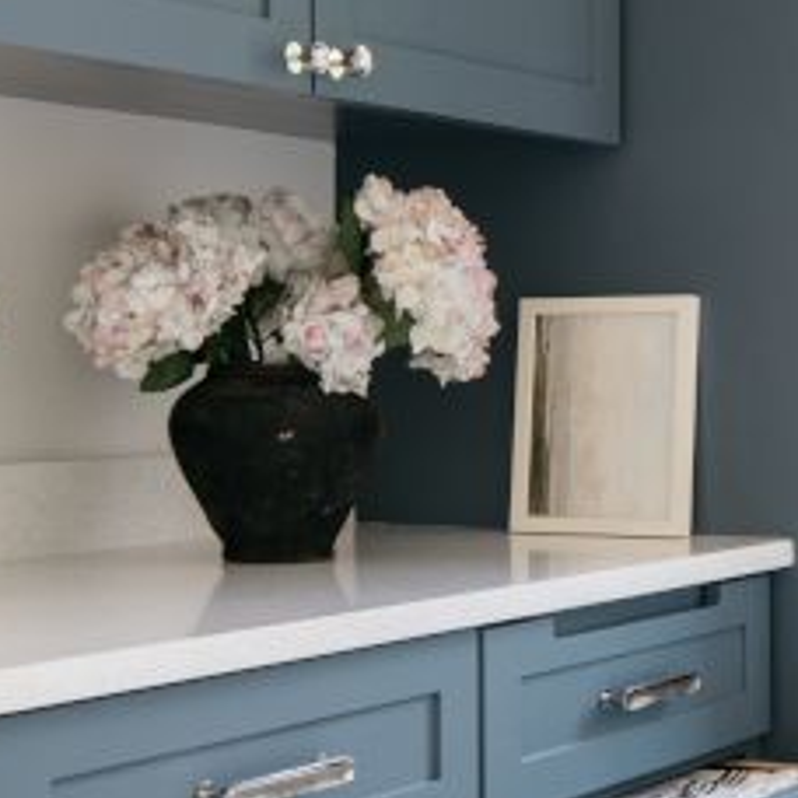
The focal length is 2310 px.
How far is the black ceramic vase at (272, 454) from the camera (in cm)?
229.3
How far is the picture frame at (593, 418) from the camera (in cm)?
266.2
